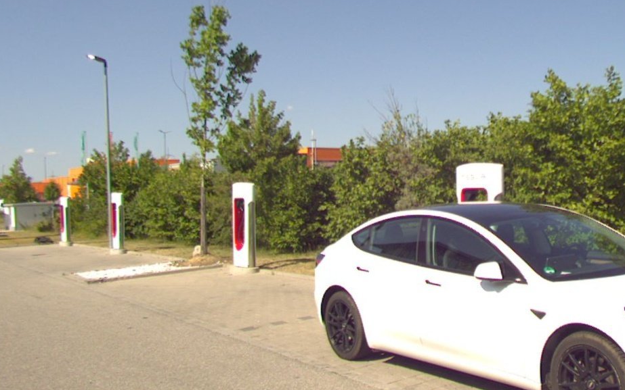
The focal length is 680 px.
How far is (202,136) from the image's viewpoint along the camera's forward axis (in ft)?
54.4

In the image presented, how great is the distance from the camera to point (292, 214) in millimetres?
17002

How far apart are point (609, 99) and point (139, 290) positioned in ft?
28.8

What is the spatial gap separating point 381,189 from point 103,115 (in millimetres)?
12137

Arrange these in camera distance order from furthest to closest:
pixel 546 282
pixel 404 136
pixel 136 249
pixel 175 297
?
1. pixel 136 249
2. pixel 404 136
3. pixel 175 297
4. pixel 546 282

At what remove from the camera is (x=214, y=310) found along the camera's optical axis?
33.0 ft

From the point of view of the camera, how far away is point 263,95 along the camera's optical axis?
28.9 m

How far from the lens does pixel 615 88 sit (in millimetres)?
10237

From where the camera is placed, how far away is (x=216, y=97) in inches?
668

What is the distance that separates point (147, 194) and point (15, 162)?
34.7m

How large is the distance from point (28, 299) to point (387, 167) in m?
7.11

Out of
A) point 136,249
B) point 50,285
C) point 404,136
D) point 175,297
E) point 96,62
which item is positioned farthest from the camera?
point 136,249

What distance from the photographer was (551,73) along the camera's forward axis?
9.62 m

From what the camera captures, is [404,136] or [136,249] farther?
[136,249]

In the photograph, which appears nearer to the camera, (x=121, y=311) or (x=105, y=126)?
(x=121, y=311)

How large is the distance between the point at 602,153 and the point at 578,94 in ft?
6.81

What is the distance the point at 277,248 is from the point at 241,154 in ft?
35.1

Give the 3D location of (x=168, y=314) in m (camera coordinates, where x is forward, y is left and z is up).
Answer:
(10.04, 2.00, -1.66)

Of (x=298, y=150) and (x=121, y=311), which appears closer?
(x=121, y=311)

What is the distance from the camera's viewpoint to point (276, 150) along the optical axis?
2781cm

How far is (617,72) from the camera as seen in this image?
1006 cm

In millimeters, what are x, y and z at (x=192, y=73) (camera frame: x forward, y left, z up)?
(16512, 2737, 2777)

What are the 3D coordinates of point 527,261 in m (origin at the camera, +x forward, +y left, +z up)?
(4.62, -1.52, -0.46)
